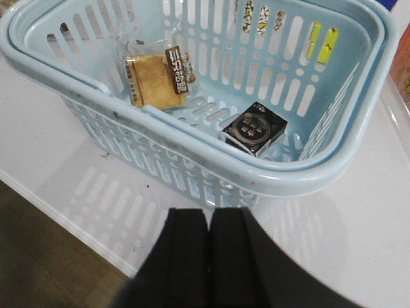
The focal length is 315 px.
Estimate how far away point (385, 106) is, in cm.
46.4
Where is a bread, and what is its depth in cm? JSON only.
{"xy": [155, 76], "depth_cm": 41.1}
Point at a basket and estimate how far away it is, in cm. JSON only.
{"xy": [193, 138], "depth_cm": 21.3}
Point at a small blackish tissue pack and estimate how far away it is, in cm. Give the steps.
Pixel: (255, 129)
Edges: (241, 114), (267, 145)
Size in the image = sqrt((267 - 241)^2 + (145 - 114)^2) = 40 px
True size ≈ 5.5 cm
Depth = focal length * true size / size in the image = 315 * 5.5 / 40 = 43.3 cm
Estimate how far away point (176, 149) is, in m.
0.22
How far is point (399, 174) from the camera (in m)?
0.40
